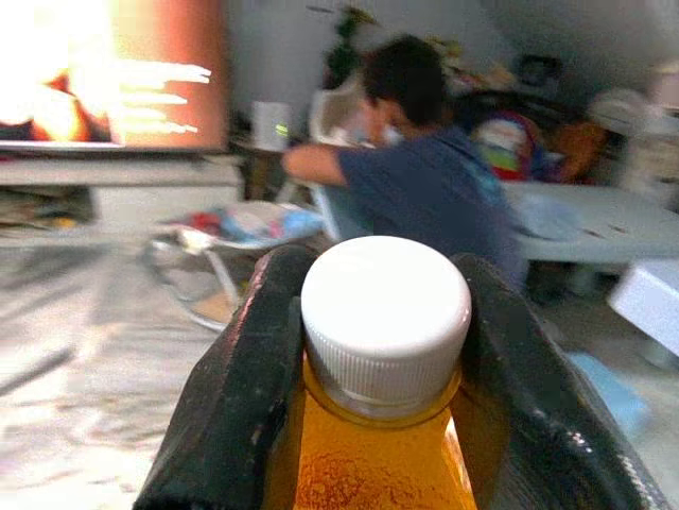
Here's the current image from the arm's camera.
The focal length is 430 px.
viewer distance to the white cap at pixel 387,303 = 2.6in.
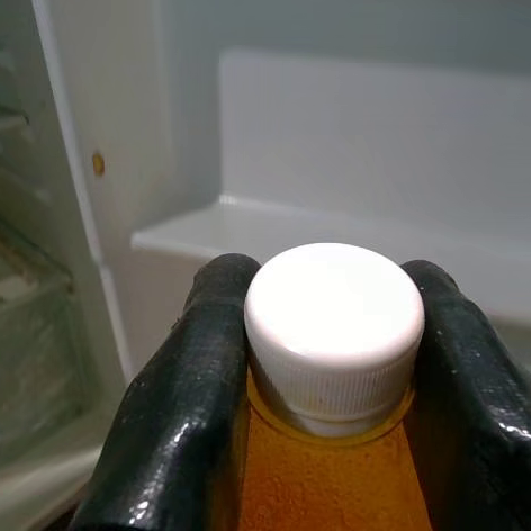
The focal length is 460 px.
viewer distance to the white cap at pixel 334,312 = 2.8in.
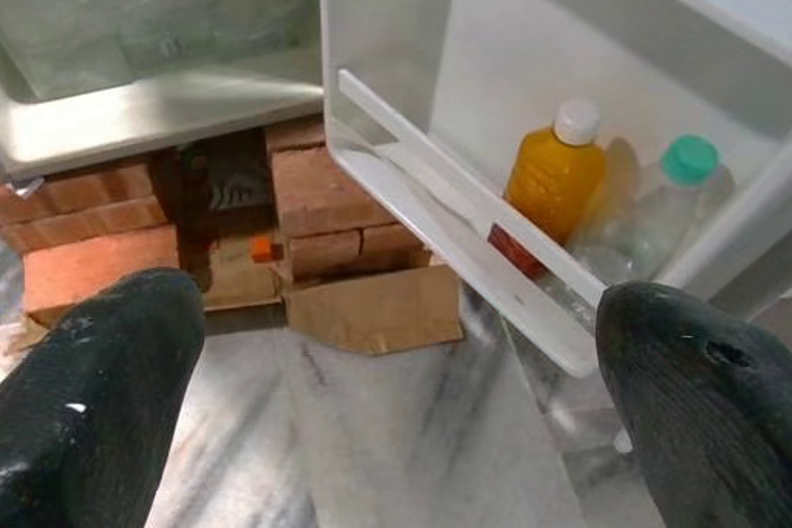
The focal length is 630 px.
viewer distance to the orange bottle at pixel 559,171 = 17.4in.
